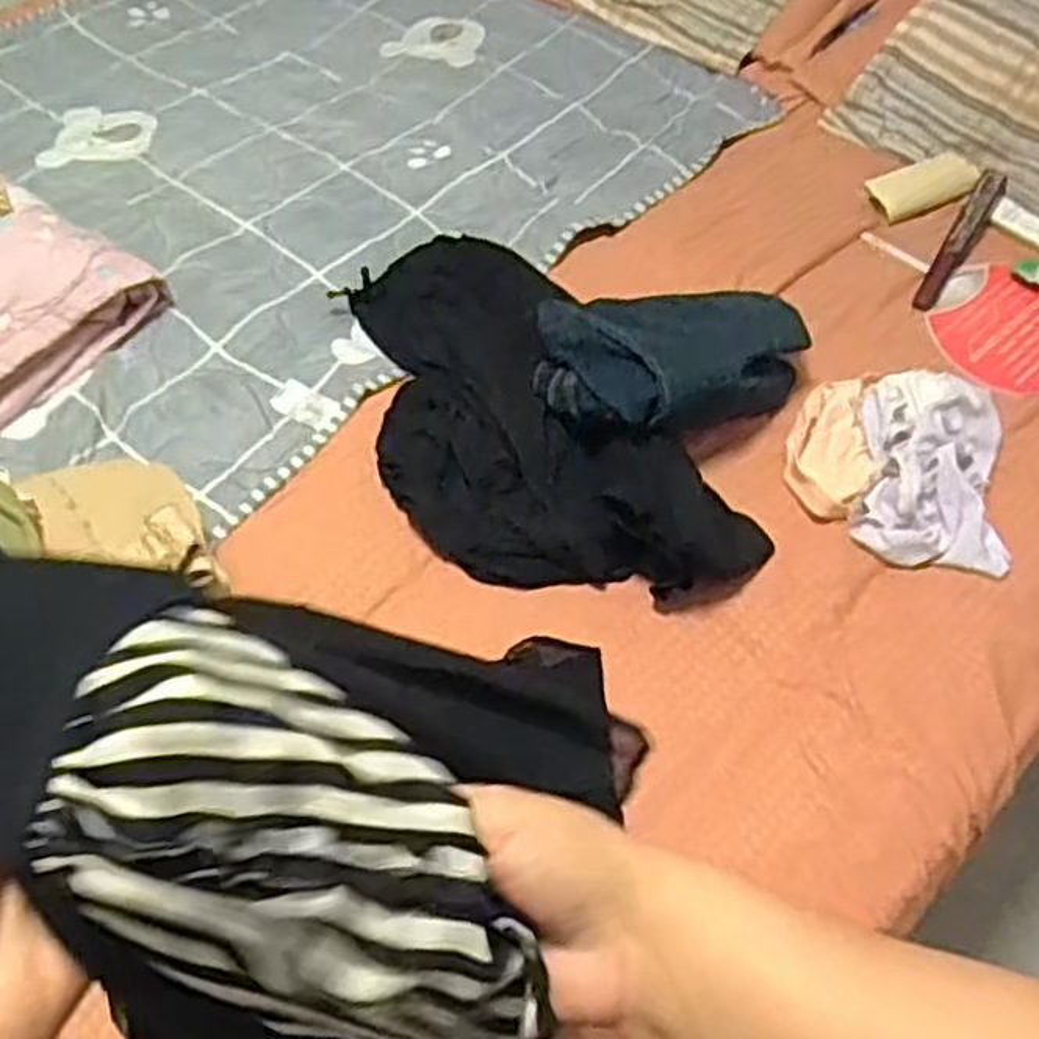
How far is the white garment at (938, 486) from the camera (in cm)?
105.9
